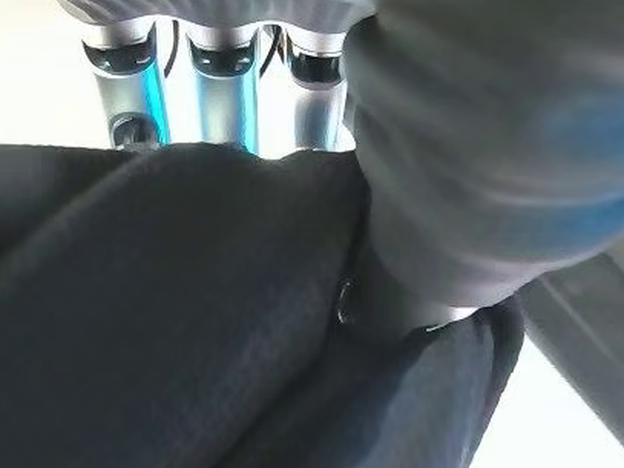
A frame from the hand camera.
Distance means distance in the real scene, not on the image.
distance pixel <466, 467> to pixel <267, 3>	80 mm
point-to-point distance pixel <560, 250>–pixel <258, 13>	58 mm
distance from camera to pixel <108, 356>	54 mm
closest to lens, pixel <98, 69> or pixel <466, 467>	pixel <466, 467>
